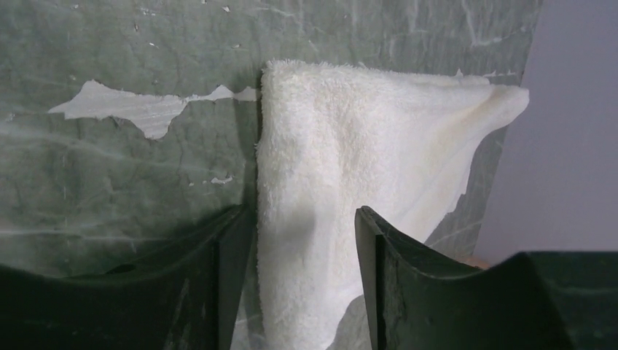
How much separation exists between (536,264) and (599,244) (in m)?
0.639

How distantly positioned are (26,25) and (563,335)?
0.399ft

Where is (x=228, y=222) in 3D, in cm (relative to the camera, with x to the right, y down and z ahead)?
(-3.2, 1.8, 11.6)

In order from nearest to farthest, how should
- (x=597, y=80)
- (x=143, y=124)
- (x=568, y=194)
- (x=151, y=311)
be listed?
(x=151, y=311) < (x=143, y=124) < (x=597, y=80) < (x=568, y=194)

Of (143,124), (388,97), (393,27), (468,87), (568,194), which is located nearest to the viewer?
(143,124)

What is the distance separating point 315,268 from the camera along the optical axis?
173mm

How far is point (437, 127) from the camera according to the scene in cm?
24.5

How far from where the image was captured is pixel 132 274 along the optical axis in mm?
68

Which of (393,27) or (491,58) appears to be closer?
(393,27)

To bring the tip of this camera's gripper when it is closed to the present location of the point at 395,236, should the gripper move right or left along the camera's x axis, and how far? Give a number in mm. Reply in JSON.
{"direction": "right", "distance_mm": 31}

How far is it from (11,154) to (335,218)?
0.137m

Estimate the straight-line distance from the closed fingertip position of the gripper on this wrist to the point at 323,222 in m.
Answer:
0.025

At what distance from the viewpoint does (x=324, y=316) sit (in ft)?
0.618

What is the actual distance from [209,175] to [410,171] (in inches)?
5.89

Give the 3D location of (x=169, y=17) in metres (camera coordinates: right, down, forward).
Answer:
(-0.048, -0.052, 0.104)

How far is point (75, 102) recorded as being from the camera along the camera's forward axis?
9.2cm

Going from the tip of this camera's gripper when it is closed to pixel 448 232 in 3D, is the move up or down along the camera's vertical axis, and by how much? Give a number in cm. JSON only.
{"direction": "down", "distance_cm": 6.4}

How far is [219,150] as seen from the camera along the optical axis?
13.3 centimetres

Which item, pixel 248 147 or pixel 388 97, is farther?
pixel 388 97

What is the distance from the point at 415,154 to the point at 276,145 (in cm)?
13.3

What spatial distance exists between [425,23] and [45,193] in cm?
24.0

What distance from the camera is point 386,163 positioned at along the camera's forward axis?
188mm

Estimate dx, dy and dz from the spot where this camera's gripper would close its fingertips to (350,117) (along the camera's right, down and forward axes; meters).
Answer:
(0.023, -0.046, 0.006)

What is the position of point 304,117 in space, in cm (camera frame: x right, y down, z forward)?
(-0.4, -2.4, 13.7)

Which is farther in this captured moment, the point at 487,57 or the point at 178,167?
the point at 487,57

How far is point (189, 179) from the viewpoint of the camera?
0.126 m

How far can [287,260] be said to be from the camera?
0.518ft
